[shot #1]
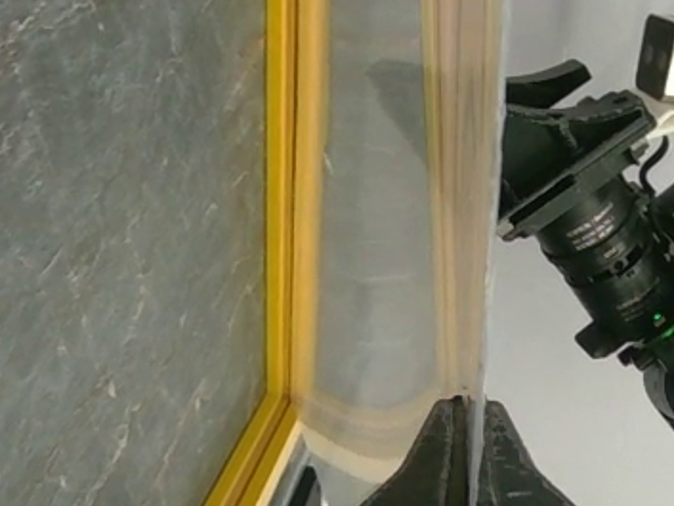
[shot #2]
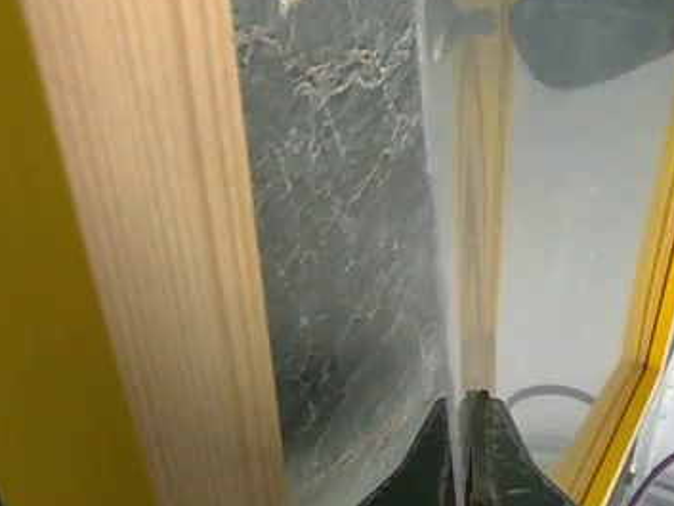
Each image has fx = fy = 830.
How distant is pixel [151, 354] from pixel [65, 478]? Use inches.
0.6
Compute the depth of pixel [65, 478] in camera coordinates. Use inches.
2.9
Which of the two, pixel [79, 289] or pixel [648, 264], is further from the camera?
pixel [648, 264]
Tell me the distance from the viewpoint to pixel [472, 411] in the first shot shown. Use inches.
5.1
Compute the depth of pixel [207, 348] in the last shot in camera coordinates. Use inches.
2.9
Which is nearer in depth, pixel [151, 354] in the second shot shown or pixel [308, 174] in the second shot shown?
pixel [151, 354] in the second shot shown
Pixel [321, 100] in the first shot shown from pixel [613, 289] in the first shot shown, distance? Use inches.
7.6
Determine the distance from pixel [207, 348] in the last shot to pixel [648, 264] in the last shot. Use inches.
12.5
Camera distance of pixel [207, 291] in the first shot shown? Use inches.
13.2
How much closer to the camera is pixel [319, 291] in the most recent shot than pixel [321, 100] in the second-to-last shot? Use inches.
10.0
